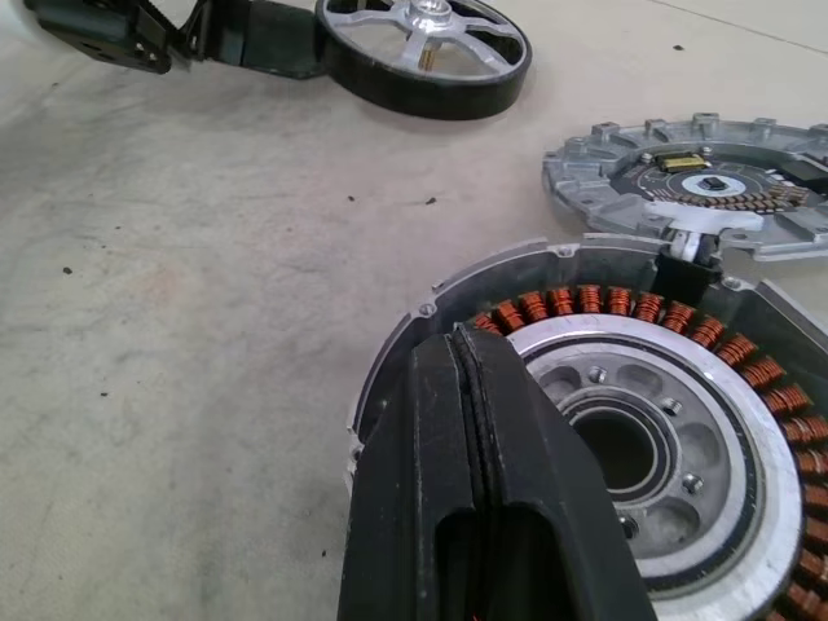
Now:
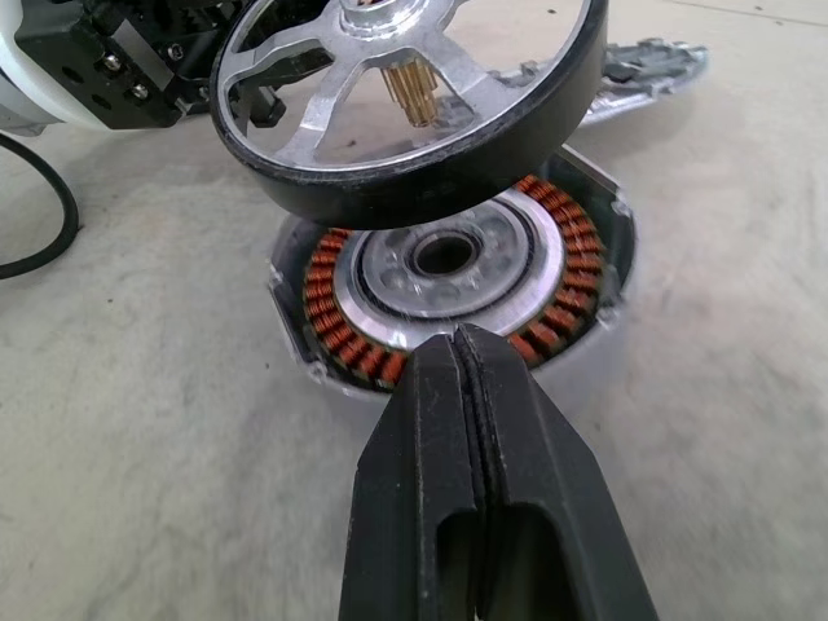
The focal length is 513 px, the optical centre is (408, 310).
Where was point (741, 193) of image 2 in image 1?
out of view
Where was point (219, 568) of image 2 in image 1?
out of view
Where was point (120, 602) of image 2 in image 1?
out of view
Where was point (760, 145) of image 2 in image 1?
out of view
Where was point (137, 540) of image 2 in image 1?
out of view
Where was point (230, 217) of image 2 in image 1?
[270, 288]
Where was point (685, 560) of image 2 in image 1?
out of view
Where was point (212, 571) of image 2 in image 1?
out of view
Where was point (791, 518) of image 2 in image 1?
out of view
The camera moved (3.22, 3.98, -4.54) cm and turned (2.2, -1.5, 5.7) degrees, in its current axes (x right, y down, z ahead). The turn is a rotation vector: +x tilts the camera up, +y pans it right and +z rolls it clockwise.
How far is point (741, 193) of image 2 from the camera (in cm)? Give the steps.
Same point in image 1: out of view, so can't triangulate
Depth ≈ 15.3 cm
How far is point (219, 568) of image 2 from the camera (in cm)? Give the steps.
Same point in image 1: out of view, so can't triangulate
Depth ≈ 12.0 cm
